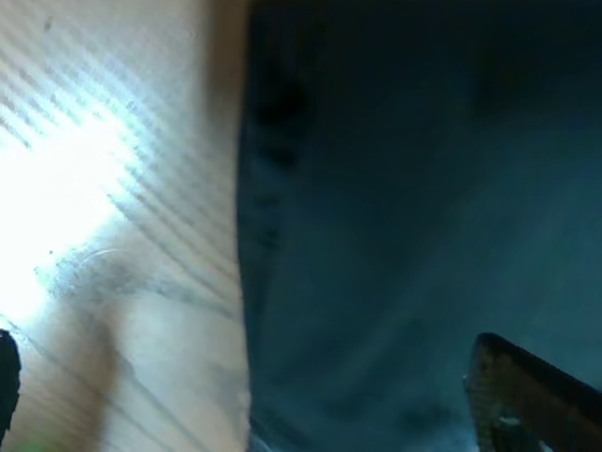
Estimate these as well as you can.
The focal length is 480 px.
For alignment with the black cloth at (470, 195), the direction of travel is right.
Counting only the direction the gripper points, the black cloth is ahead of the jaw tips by 10.3 cm.
